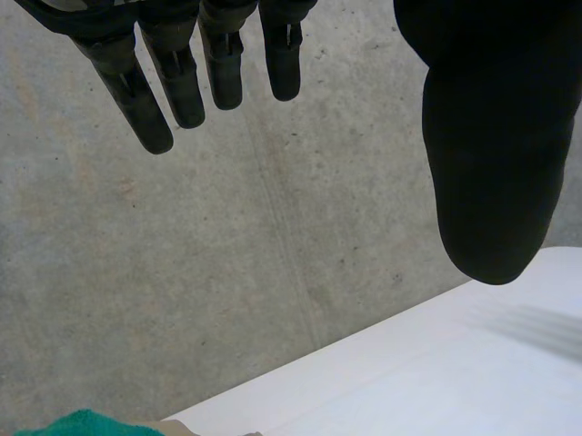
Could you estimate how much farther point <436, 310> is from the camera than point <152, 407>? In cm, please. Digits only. 10.3
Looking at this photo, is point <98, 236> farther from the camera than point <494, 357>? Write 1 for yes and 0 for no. 1
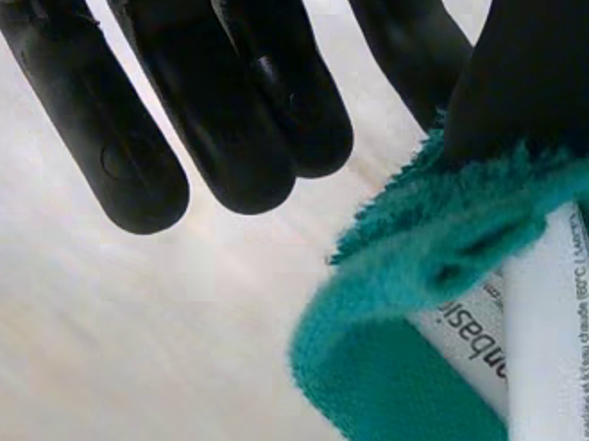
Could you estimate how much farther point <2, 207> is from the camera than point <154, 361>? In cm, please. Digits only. 9.5
